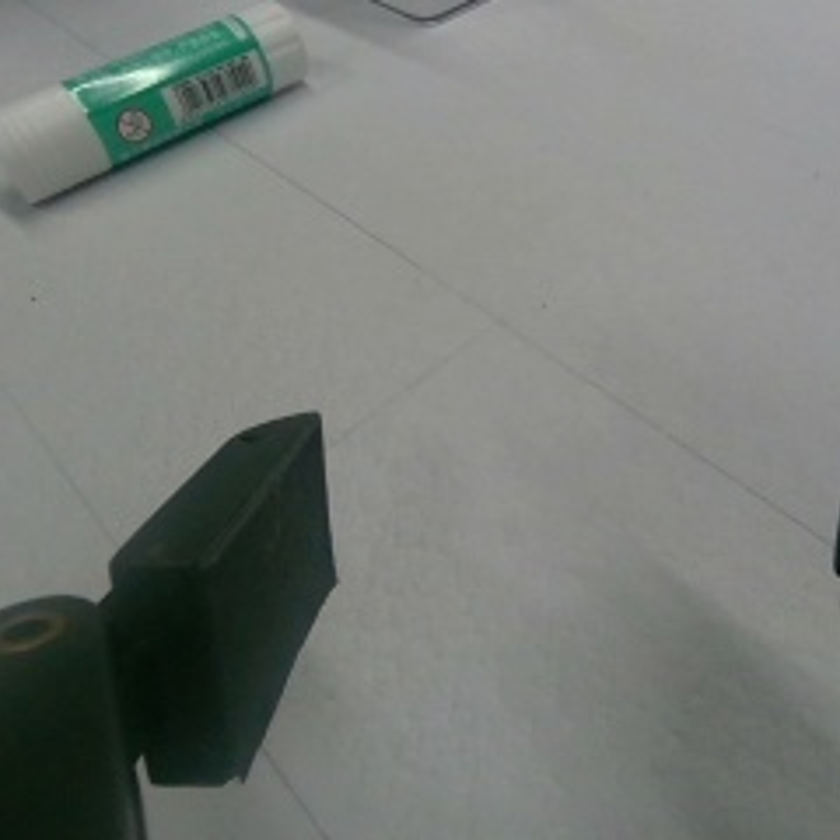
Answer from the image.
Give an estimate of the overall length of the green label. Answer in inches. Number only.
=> 2.1
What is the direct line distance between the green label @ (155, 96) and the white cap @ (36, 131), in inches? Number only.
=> 1.3
